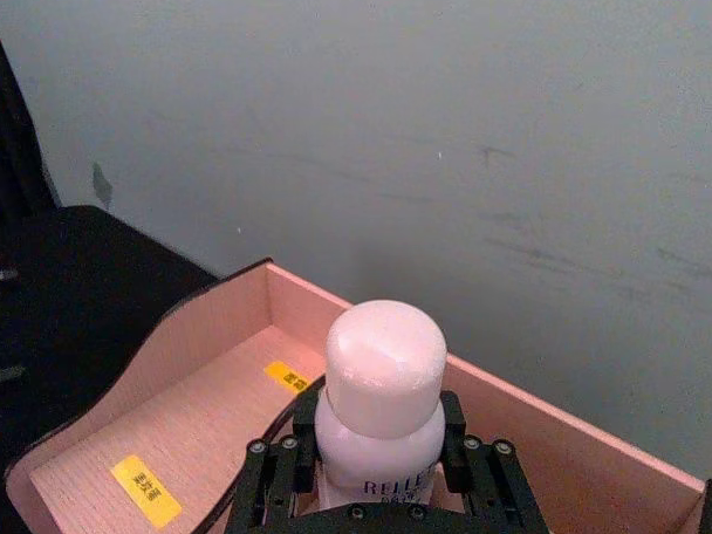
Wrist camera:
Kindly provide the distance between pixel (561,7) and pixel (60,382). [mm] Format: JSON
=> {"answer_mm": 480}
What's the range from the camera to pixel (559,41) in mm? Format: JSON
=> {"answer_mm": 234}
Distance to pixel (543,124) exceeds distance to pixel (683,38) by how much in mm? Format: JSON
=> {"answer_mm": 54}
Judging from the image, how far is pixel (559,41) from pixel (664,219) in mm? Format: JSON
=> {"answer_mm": 107}
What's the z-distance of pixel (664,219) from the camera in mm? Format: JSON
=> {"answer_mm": 238}
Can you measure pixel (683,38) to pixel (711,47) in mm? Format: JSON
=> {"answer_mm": 12}
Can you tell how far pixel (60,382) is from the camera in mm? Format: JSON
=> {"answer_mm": 418}
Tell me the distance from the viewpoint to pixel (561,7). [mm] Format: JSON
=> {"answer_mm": 227}
